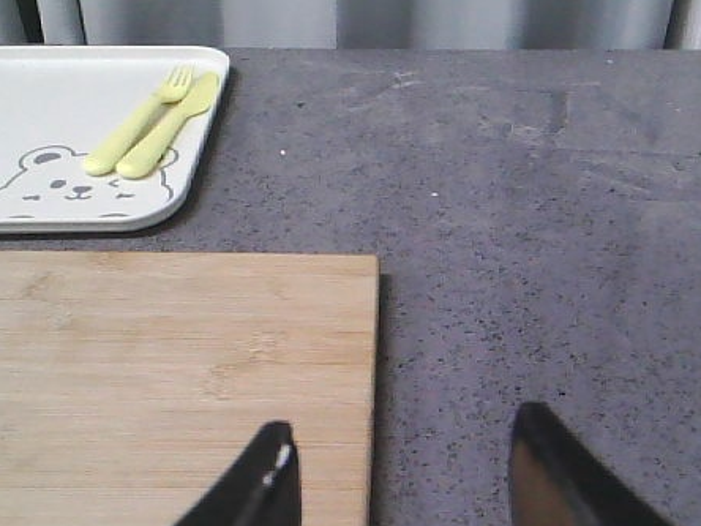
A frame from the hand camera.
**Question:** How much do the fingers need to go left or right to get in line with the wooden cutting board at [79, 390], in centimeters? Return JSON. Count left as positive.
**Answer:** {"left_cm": 14.3}

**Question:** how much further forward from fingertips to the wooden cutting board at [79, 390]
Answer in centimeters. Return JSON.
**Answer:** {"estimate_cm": 20.1}

